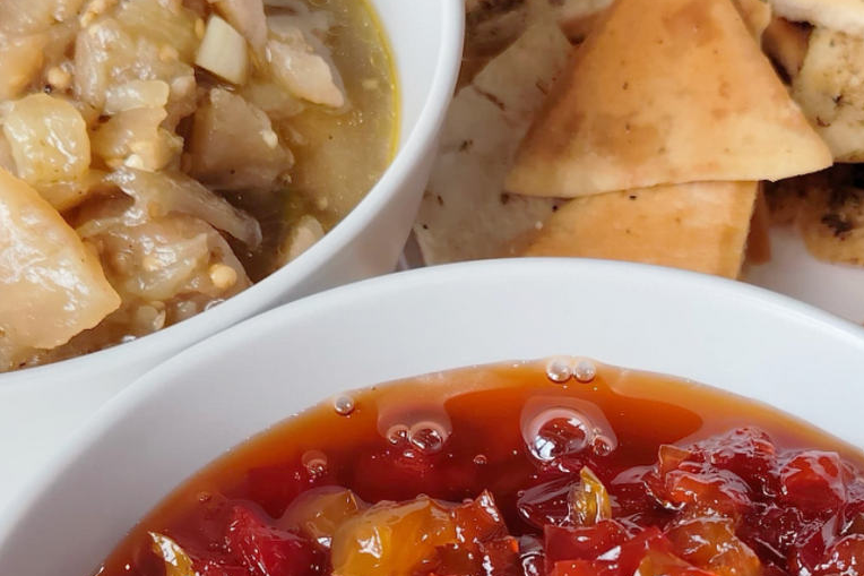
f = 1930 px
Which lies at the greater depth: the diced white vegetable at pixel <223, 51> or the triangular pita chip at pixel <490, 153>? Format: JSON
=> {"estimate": "triangular pita chip"}
